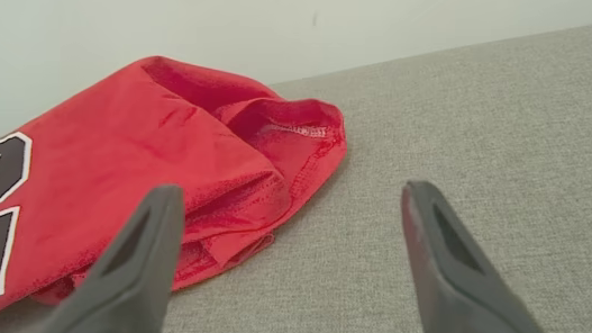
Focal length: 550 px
What is the true 3D distance from the spot at [501, 237] to the spot at [427, 70]? A rough figure will do. About 20 centimeters apart.
How far is the spot at [254, 312] from where the picture was taken? A rough figure will do. It's about 23 centimeters away.
How much farther than the spot at [501, 237] is the spot at [153, 162] from the camera? A rough figure will do. Roughly 5 centimeters.
